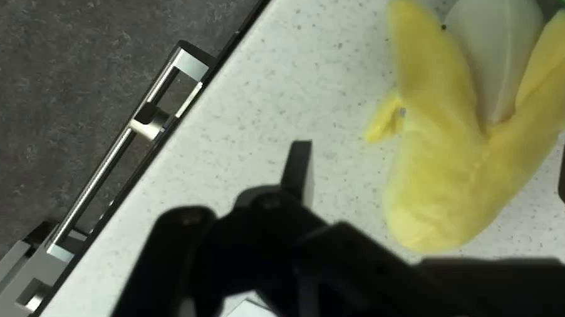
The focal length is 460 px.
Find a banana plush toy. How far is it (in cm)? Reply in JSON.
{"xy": [474, 150], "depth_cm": 16.7}
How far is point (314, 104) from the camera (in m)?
0.229
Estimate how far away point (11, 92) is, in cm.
132.2
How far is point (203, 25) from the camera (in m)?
1.190
